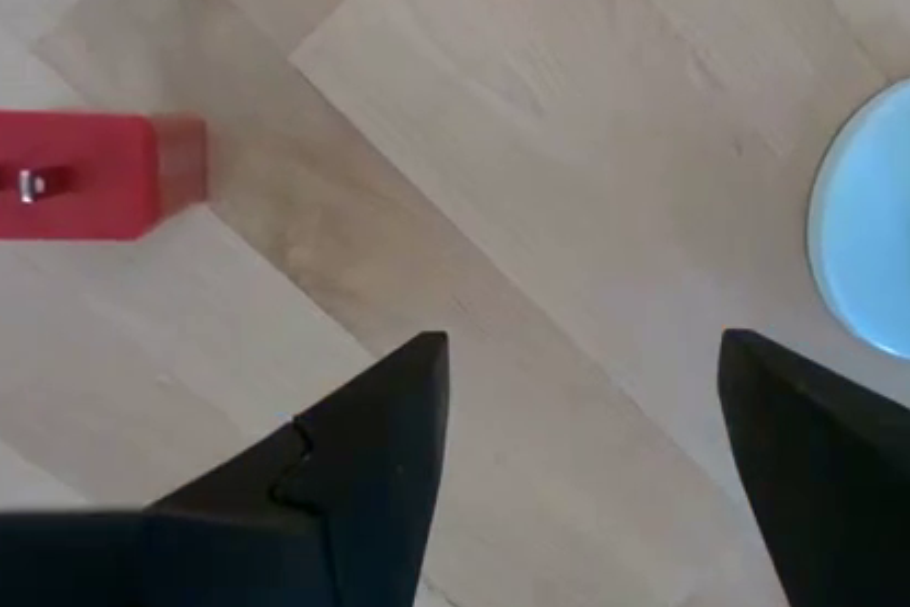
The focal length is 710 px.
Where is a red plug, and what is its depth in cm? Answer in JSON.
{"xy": [25, 176], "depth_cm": 13.6}
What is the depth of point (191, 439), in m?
0.222
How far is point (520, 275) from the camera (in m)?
0.233
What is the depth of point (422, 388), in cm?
8.5
